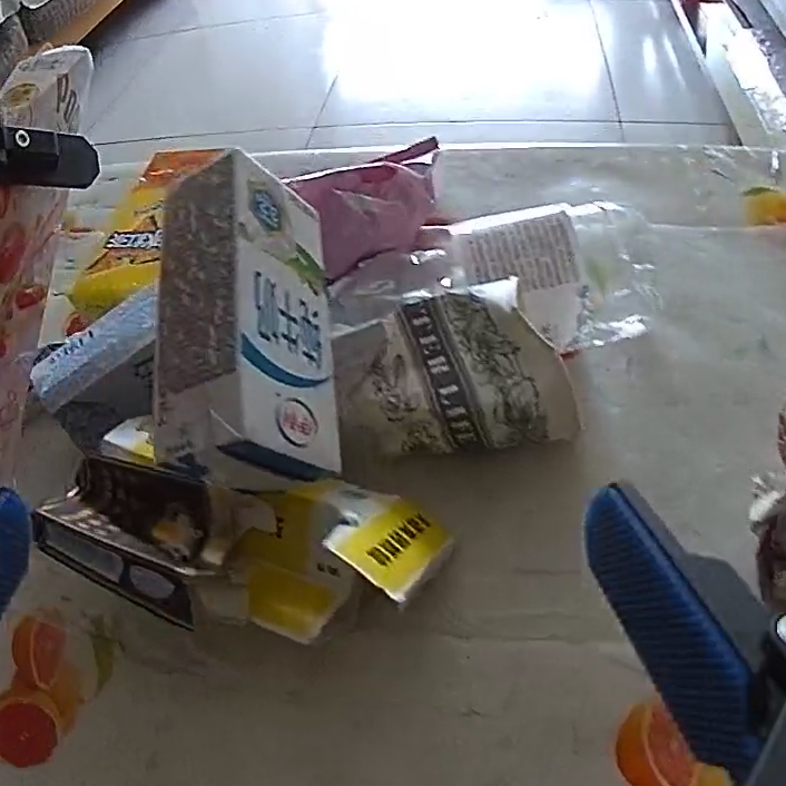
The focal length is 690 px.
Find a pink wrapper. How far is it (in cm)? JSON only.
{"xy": [372, 207], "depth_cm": 31.6}
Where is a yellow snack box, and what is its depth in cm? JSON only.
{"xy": [125, 263], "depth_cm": 35.9}
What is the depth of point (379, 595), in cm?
24.1
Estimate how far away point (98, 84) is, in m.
1.76
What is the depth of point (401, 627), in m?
0.23
